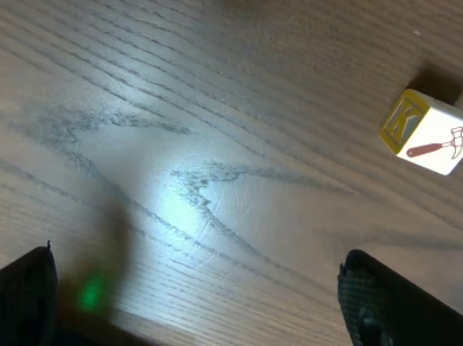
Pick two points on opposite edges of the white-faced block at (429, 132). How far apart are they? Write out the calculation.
Real span ≈ 3.2 cm
Opposite edges: (414, 163), (444, 103)
Span in pixels = √((444 - 414)² + (163 - 103)²) = 67 px
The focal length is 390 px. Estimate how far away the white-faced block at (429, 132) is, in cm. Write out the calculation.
Depth = focal length · real span / span in pixels = 390 · 3.2 / 67 = 18.6 cm
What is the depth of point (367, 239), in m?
0.25
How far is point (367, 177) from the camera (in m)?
0.23
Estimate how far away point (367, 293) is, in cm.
8.2
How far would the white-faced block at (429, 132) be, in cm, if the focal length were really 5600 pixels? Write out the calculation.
Depth = focal length · real span / span in pixels = 5600 · 3.2 / 67 = 267.5 cm
